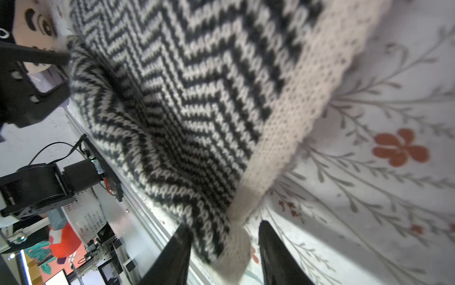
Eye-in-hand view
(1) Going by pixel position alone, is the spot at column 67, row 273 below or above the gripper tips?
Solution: Below.
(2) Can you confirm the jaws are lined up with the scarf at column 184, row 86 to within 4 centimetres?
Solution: No.
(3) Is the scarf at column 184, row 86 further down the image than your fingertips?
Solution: No.
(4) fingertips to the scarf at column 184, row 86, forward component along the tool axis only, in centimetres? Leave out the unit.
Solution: 2.3
